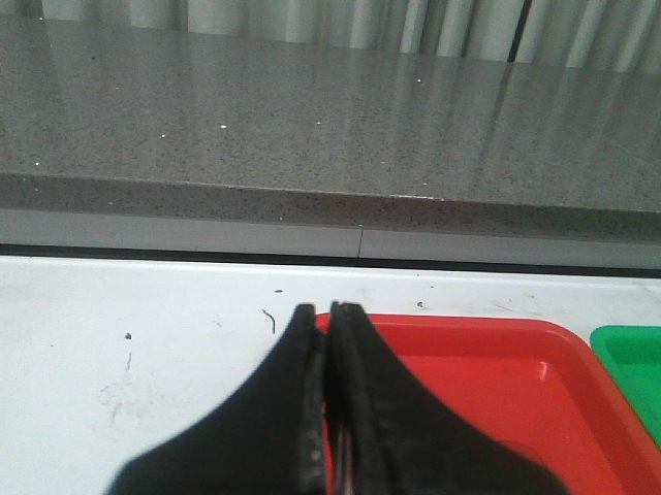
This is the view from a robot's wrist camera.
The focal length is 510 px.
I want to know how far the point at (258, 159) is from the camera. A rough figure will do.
Roughly 22 inches.

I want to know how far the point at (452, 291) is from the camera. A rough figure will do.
Roughly 22 inches.

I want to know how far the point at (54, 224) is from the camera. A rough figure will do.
Roughly 21 inches.

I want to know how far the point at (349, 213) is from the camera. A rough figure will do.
Roughly 21 inches.

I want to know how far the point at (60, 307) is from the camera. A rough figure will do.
Roughly 19 inches.

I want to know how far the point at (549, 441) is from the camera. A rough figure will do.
Roughly 16 inches.

